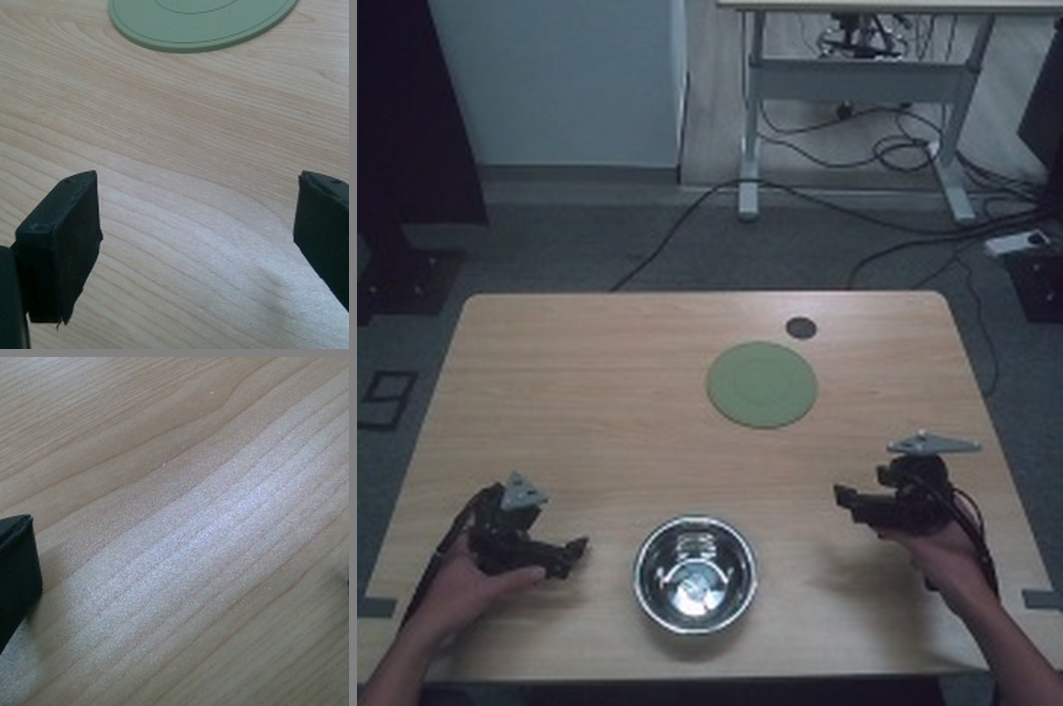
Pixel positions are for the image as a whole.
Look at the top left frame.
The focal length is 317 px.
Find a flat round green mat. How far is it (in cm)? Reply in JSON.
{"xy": [201, 20], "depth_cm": 23.8}
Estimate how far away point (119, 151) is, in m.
0.194
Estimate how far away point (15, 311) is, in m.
0.051
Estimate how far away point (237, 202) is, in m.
0.164
